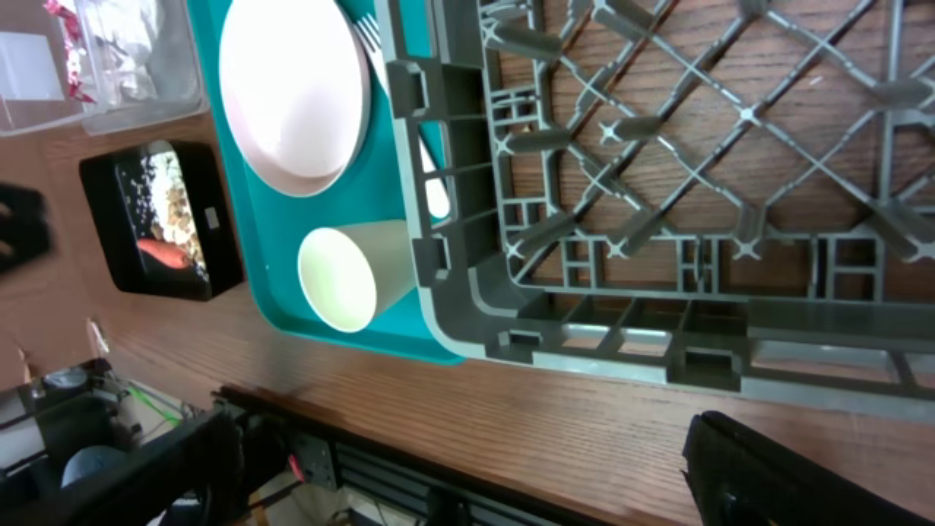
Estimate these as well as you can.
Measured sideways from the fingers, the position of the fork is 76 mm to the left.
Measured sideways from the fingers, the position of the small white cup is 74 mm to the left.
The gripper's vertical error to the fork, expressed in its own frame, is 84 mm up.
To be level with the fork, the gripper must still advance 330 mm.
